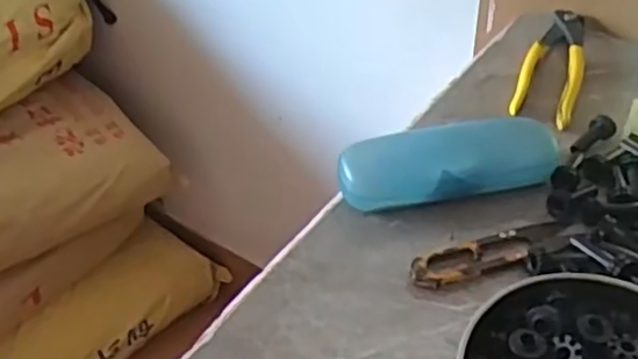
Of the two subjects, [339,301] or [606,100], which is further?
[606,100]

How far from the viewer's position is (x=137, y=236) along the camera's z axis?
133.8 cm

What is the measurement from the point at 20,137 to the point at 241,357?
809mm

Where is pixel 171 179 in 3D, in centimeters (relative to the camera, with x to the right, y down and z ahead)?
(-24.4, 0.0, 116.7)

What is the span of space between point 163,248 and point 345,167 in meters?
0.962

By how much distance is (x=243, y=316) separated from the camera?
396 mm

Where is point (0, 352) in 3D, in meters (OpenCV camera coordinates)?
(-0.486, 0.264, 1.076)

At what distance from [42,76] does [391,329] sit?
840 millimetres

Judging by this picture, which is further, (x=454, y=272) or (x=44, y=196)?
(x=44, y=196)

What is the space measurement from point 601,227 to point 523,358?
0.125 m

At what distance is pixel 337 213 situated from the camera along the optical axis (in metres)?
0.463

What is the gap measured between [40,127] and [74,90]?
0.347 feet

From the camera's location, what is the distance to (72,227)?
107.9 centimetres

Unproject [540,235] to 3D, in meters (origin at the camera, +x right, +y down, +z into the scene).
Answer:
(0.141, 0.036, 0.448)

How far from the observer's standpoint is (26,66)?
1.013 m

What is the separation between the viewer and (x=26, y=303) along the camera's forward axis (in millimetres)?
1107

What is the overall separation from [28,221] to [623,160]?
0.800 meters

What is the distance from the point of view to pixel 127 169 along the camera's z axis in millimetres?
1080

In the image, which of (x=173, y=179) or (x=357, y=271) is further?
(x=173, y=179)

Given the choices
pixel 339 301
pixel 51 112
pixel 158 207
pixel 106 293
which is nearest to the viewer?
pixel 339 301

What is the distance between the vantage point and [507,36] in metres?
0.649

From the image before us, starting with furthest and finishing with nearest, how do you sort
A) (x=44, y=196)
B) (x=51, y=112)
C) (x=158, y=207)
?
(x=158, y=207), (x=51, y=112), (x=44, y=196)

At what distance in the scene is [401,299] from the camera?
41.0 centimetres
